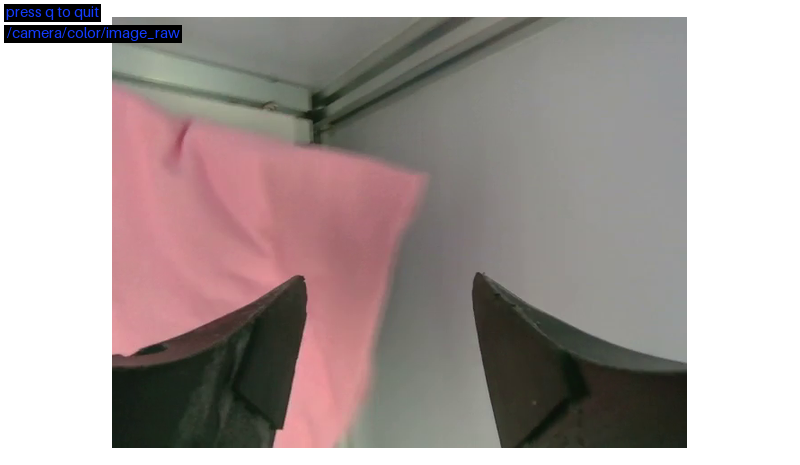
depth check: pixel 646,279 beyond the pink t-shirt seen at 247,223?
no
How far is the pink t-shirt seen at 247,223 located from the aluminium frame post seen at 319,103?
Around 15.2 centimetres.
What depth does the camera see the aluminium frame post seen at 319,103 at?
Maybe 33.2 centimetres.
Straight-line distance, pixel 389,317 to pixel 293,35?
roughly 23.1 centimetres
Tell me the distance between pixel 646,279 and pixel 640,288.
0.5 centimetres or so.
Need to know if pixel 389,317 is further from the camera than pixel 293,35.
yes
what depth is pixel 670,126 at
The camera is 15.5 centimetres from pixel 670,126.
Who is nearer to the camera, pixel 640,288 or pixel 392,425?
It looks like pixel 640,288 is nearer.
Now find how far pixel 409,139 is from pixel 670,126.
That's roughly 17.2 centimetres.
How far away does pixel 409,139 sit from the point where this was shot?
I'd estimate 28.2 centimetres.
